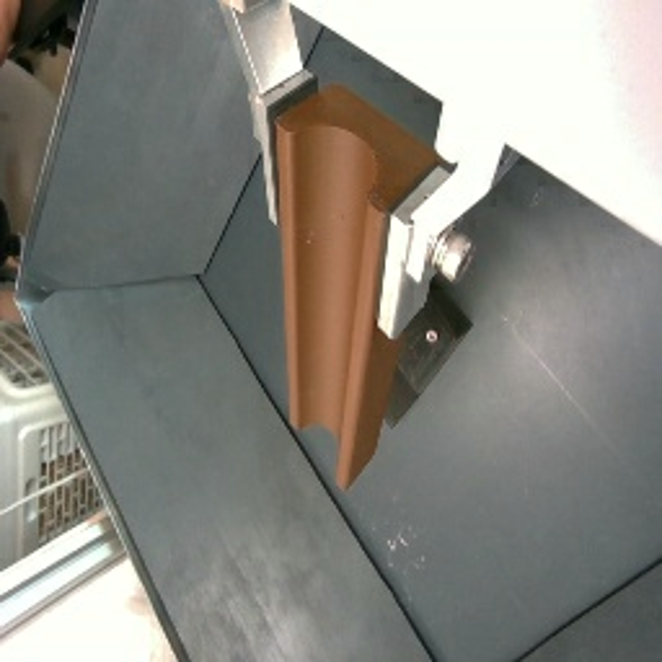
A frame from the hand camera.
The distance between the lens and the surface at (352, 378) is 15.5 cm.
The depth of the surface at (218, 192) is 51.3 cm.
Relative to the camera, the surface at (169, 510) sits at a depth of 47.0 cm.
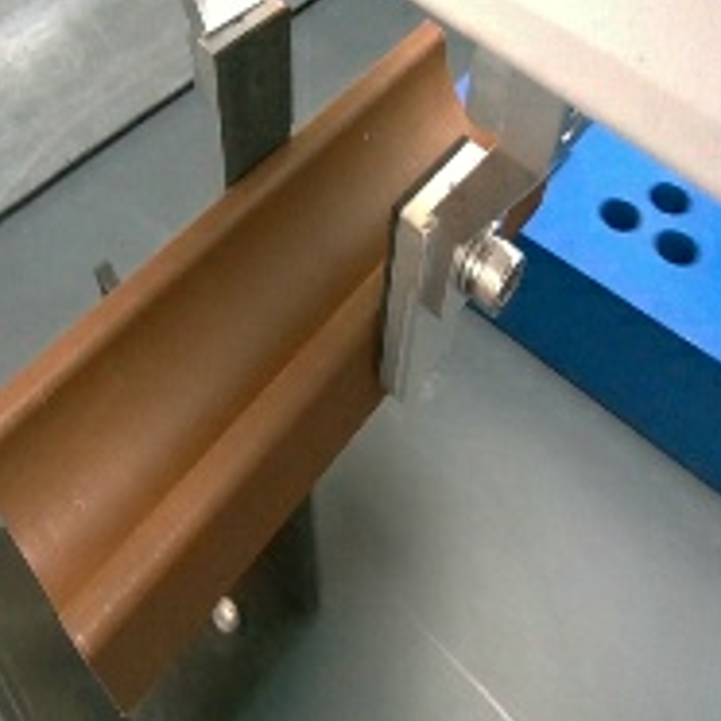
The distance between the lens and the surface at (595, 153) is 32.0 cm.
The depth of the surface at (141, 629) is 10.1 cm.
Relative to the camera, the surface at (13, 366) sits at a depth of 31.1 cm.
